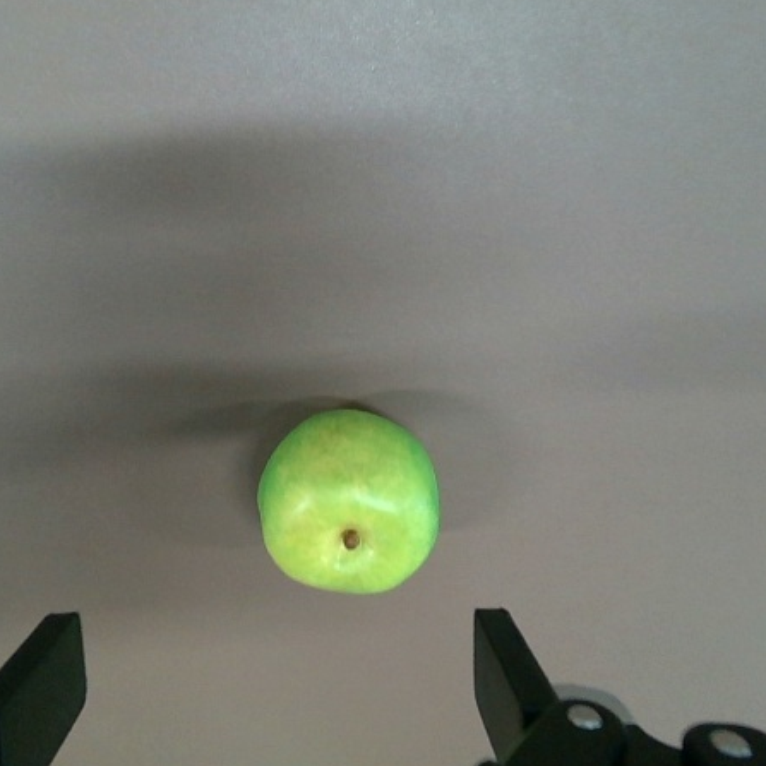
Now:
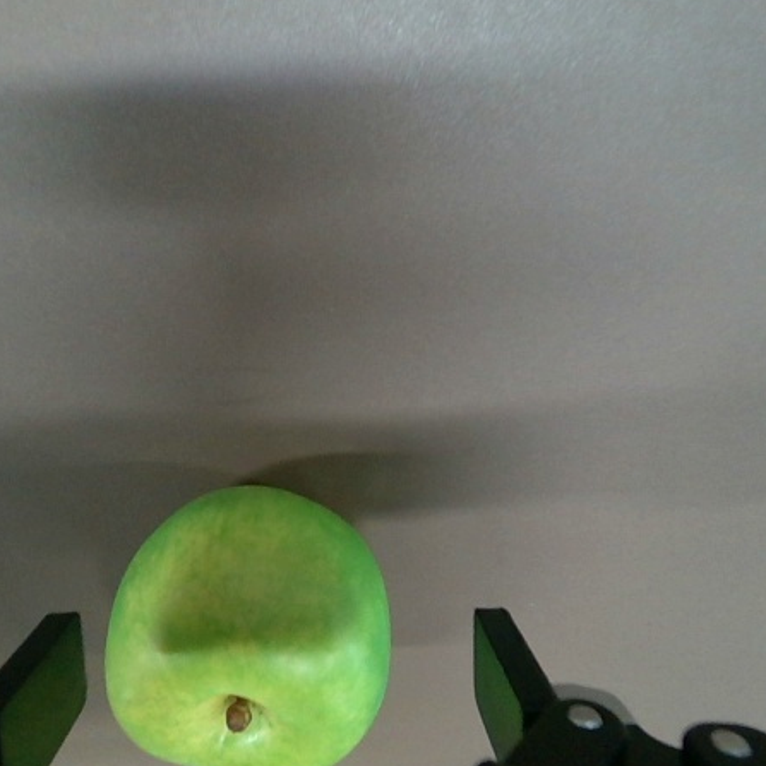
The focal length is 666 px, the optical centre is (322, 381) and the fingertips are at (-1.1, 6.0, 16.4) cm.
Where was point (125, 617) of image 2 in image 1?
[279, 481]
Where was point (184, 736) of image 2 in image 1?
[318, 554]
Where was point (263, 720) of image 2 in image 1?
[365, 545]
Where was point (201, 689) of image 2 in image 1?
[332, 517]
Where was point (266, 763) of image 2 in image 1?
[368, 572]
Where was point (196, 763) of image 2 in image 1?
[322, 579]
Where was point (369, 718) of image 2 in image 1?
[431, 541]
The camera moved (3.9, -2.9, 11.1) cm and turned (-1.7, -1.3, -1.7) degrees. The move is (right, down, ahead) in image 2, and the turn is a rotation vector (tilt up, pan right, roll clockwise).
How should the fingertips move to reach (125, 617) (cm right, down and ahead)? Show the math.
Same point in image 1: (279, 481)
Lens distortion: small
Corrected for the turn = (279, 481) rotated by (1.7, 1.3, 1.7) degrees = (292, 460)
Shift in x = 292 - 125 = 167 px
Pixels from centre = 292 - 322 = -30 px
Depth = (focal length · move right - pixels from centre · move ahead) / shift = (666 · 3.9 - (-30) · 11.1) / 167 = (2597.4 - (-333)) / 167 = 2930.4 / 167 = 17.5 cm
Right of the camera = (x - centre x) · depth / focal length = (125 - 322) · 17.5 / 666 = -5.2 cm
Down from the camera = (y - centre y) · depth / focal length = (617 - 381) · 17.5 / 666 = 6.2 cm
Offset = (right, down, depth) - fingertips = (-5.2, 6.2, 17.5) - (-1.1, 6.0, 16.4) = (-4.1, 0.2, 1.1) cm
Between the fingers? maybe
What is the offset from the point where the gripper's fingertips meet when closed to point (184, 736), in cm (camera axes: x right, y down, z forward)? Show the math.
Same point in image 1: (318, 554)
Lens distortion: small
Corrected for the turn = (318, 554) rotated by (1.7, 1.3, 1.7) degrees = (328, 533)
Shift in y = 533 - 736 = -203 px
Pixels from centre = 533 - 381 = 152 px
Depth = (focal length · move down - pixels from centre · move ahead) / shift = (666 · (-2.9) - 152 · 11.1) / (-203) = (-1931.4 - 1687.2) / (-203) = -3618.6 / (-203) = 17.8 cm
Right of the camera = (x - centre x) · depth / focal length = (184 - 322) · 17.8 / 666 = -3.7 cm
Down from the camera = (y - centre y) · depth / focal length = (736 - 381) · 17.8 / 666 = 9.5 cm
Offset = (right, down, depth) - fingertips = (-3.7, 9.5, 17.8) - (-1.1, 6.0, 16.4) = (-2.6, 3.5, 1.4) cm
Between the fingers? no
